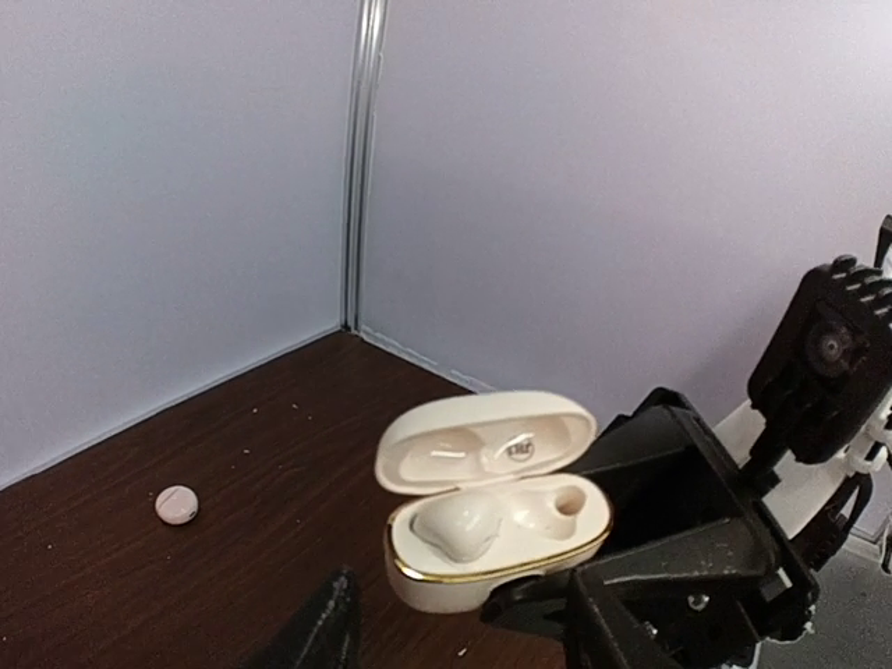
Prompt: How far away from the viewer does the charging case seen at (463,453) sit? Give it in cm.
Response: Approximately 10.5 cm.

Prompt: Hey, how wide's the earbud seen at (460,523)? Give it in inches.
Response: Approximately 0.6 in.

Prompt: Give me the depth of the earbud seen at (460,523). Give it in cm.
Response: Approximately 8.8 cm.

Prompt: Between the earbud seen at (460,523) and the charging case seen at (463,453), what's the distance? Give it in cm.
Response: Approximately 2.0 cm.

